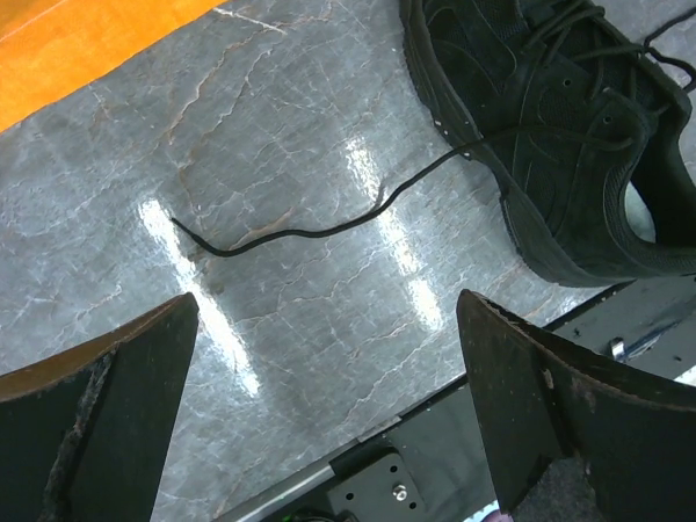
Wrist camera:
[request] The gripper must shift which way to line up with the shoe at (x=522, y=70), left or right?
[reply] It's right for the shoe at (x=522, y=70).
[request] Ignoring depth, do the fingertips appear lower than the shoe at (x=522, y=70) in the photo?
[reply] Yes.
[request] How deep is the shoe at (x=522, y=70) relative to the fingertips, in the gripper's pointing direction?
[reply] It's 16.6 cm.
